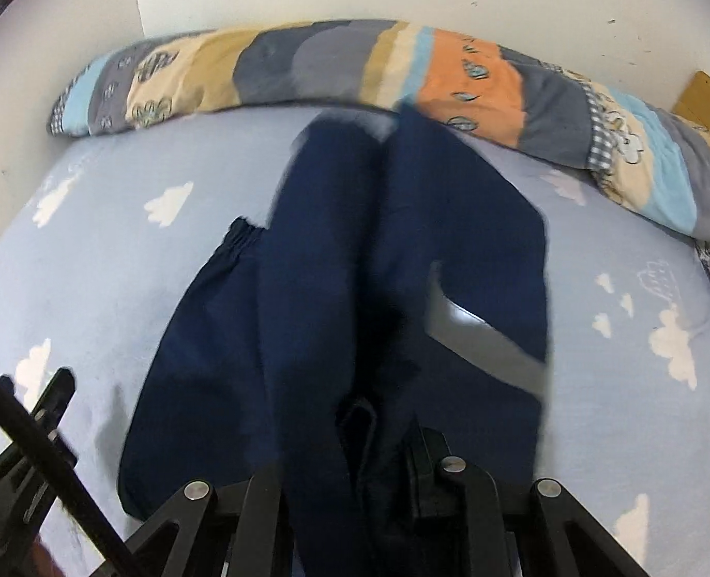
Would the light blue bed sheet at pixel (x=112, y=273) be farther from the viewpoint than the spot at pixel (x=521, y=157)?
No
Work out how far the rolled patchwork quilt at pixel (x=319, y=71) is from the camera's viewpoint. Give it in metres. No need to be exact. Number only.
0.42
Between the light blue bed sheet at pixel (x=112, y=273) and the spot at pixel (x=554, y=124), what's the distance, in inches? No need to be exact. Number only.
26
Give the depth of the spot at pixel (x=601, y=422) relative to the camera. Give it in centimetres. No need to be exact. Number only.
23
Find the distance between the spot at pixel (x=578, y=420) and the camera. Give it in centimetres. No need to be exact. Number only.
23
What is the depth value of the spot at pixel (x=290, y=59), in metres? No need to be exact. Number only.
0.42
